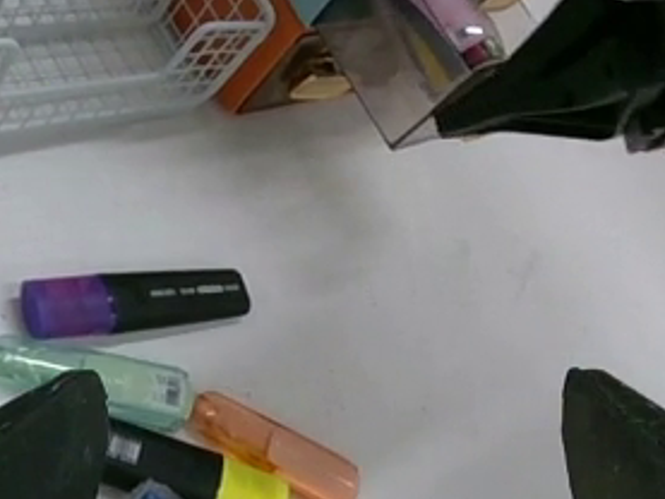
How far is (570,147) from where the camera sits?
0.708 meters

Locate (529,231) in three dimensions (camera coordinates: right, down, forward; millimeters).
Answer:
(131, -11, 620)

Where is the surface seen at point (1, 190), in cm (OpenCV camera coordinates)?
(-14.2, -2.5, 40.8)

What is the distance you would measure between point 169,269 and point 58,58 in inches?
4.75

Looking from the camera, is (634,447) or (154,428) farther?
(154,428)

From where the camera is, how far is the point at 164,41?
51.1cm

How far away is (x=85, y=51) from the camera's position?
1.562 ft

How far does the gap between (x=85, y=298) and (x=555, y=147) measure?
1.380 ft

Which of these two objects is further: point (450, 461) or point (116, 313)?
point (450, 461)

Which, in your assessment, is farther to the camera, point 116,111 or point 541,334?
point 541,334

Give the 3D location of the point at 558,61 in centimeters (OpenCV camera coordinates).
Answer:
(8.7, -7.2, 36.3)

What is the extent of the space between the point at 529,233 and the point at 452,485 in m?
0.210

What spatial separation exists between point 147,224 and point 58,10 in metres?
0.124

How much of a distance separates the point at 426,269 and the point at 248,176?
11.9 cm

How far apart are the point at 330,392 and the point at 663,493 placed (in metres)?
0.364

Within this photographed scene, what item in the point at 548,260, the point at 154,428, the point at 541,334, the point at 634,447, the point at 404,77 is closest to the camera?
the point at 634,447

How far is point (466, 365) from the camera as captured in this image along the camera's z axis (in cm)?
52.1

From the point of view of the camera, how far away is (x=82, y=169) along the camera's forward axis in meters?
0.439

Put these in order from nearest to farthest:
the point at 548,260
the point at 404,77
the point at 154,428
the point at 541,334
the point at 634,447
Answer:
the point at 634,447 → the point at 154,428 → the point at 404,77 → the point at 541,334 → the point at 548,260

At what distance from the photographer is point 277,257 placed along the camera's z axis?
0.480 meters

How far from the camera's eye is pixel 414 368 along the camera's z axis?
49.7 cm

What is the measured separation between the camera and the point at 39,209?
0.414m

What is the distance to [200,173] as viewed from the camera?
18.87 inches
